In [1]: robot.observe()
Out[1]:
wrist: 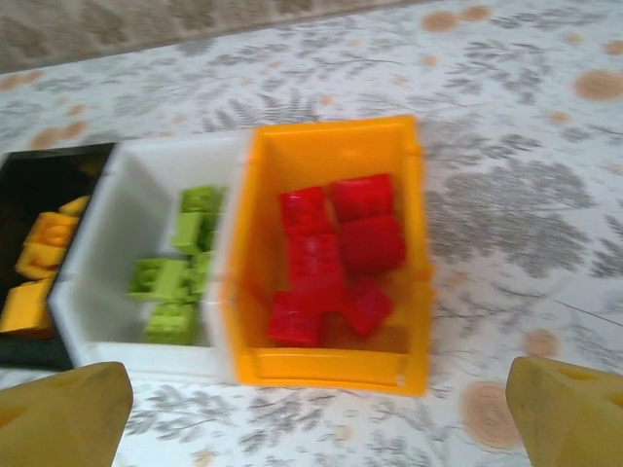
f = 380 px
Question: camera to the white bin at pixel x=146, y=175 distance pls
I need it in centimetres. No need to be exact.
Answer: Depth: 33 centimetres.

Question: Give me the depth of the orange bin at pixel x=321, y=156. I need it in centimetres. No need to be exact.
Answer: 29 centimetres from the camera.

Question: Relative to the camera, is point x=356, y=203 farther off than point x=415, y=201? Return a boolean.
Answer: true

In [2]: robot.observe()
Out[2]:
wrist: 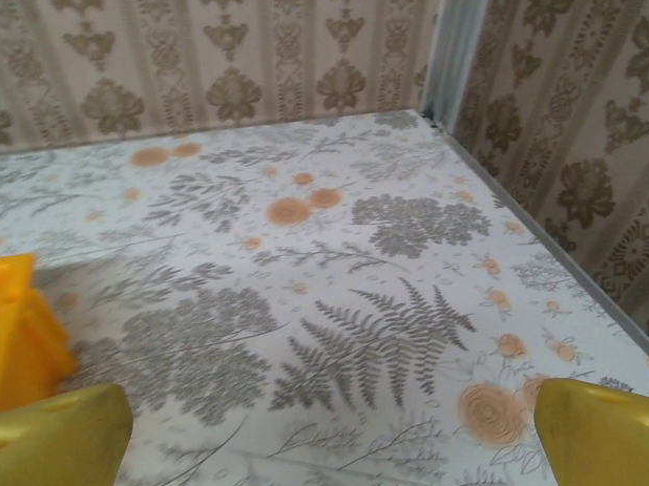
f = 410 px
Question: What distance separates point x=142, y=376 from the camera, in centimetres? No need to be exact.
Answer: Looks like 27 centimetres.

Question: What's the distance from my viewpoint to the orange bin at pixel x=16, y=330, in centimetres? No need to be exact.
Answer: 20 centimetres, roughly.

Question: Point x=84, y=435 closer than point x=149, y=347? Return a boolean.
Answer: true

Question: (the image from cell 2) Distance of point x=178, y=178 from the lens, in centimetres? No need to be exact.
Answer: Its depth is about 42 centimetres.

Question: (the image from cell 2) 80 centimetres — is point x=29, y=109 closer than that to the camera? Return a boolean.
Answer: true

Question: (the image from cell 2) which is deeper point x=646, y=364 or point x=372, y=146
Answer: Point x=372, y=146 is further away.

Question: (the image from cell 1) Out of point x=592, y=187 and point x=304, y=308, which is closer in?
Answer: Point x=304, y=308 is closer to the camera.

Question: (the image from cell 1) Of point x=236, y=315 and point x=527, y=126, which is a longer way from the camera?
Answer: Point x=527, y=126 is farther.

